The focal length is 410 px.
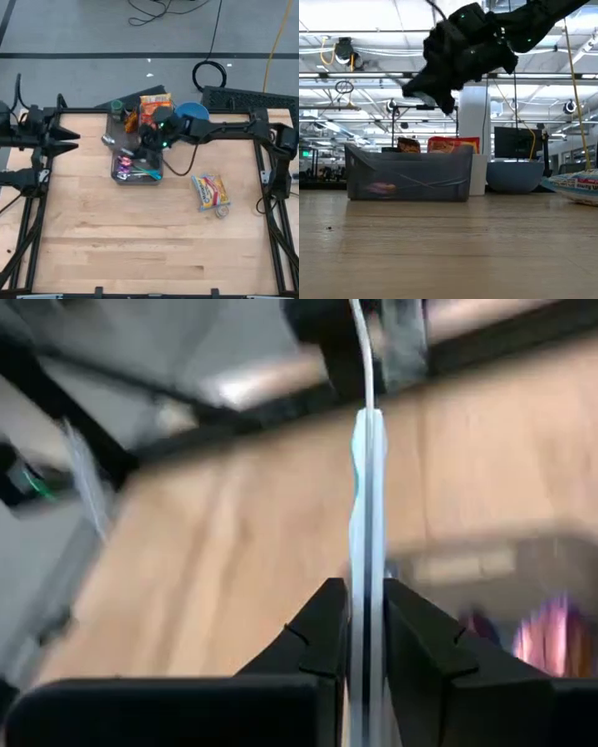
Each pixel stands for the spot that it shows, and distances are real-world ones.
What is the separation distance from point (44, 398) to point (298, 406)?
31.3cm

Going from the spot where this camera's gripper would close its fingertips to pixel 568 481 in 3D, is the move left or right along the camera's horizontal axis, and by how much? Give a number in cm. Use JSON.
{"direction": "right", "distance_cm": 18.7}

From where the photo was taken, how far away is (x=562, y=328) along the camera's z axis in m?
0.371

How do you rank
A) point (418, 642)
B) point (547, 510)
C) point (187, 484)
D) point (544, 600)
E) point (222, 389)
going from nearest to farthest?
1. point (418, 642)
2. point (544, 600)
3. point (547, 510)
4. point (187, 484)
5. point (222, 389)

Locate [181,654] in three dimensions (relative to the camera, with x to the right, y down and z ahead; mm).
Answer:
(-105, 118, 367)

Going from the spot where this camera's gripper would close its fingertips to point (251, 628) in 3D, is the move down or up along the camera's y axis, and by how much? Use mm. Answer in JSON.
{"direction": "down", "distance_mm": 71}

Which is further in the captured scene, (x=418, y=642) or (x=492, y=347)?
(x=492, y=347)

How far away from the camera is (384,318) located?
460 mm

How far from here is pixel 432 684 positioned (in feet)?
0.203

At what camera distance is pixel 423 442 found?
0.386m

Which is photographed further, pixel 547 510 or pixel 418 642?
pixel 547 510

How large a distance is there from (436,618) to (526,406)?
35.1 cm

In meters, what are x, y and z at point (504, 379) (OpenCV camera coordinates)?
(0.203, -0.142, 0.388)

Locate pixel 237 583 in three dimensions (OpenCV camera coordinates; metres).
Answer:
(-0.058, 0.058, 0.389)

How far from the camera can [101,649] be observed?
1.379ft

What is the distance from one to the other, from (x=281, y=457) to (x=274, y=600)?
0.621 feet

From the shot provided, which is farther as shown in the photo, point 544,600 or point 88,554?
point 88,554

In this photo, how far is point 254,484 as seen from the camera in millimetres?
469

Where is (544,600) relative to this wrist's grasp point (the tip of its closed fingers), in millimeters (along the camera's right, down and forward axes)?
(128, 26, 119)

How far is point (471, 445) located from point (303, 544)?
0.178m

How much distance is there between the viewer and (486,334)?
41.6 centimetres

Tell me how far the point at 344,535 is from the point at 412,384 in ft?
0.647

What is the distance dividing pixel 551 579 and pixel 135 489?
0.539m

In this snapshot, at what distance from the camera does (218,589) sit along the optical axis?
394 mm

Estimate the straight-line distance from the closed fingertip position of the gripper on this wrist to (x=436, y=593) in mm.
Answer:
158

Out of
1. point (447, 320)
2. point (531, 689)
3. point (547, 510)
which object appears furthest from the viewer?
point (447, 320)

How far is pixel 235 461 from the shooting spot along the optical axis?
0.520m
